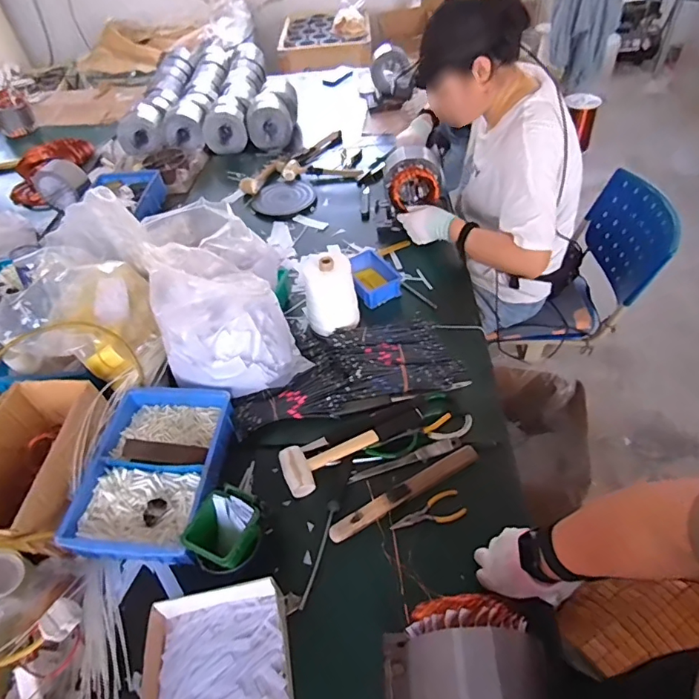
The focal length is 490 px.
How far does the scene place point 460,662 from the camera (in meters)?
0.492

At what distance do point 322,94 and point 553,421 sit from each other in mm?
1671

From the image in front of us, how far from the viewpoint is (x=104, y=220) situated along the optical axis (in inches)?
41.86

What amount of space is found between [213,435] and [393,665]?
0.450 meters

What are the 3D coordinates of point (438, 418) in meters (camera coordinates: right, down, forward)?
(0.163, 0.127, 0.895)

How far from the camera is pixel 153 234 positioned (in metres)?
1.123

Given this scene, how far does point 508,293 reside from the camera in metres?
1.367

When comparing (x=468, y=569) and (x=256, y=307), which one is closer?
(x=468, y=569)

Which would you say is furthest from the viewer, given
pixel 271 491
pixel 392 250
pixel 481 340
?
pixel 392 250

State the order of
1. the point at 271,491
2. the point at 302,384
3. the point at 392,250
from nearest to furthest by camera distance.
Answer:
1. the point at 271,491
2. the point at 302,384
3. the point at 392,250

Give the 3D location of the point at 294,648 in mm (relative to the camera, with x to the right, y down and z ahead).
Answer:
(-76, 417, 678)

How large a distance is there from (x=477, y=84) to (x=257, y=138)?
0.917 meters

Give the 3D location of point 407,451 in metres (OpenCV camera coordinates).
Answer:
(0.101, 0.177, 0.847)

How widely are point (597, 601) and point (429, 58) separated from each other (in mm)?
1160

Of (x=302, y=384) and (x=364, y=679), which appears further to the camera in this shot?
(x=302, y=384)

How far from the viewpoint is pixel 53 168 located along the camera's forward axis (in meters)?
1.445

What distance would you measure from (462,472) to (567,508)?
46.9cm

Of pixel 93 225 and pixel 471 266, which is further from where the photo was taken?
pixel 471 266

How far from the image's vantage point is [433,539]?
0.747m

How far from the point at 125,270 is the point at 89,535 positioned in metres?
0.523

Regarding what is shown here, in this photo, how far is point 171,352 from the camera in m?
0.878

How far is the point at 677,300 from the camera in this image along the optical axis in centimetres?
209.1

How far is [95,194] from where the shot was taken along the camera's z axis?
105.2 centimetres
